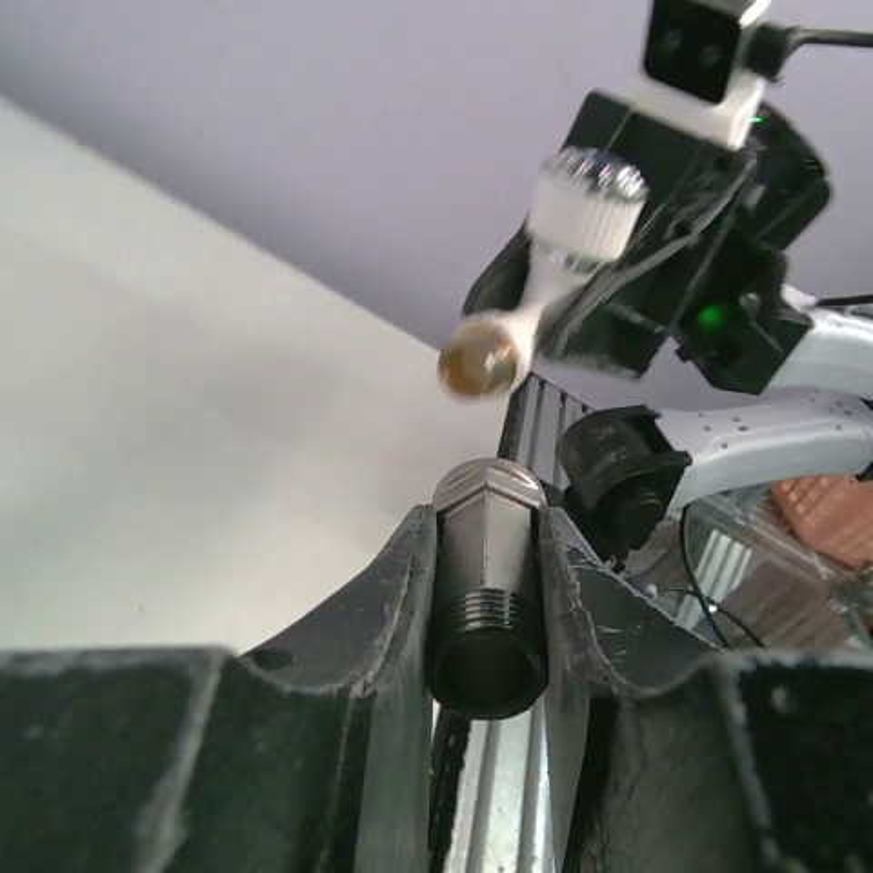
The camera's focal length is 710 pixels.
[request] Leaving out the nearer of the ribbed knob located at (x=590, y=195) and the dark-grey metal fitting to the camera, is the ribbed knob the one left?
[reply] yes
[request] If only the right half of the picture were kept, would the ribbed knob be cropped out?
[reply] no
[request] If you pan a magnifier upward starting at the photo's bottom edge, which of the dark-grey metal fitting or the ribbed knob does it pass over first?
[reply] the dark-grey metal fitting
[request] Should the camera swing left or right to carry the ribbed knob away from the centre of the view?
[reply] left
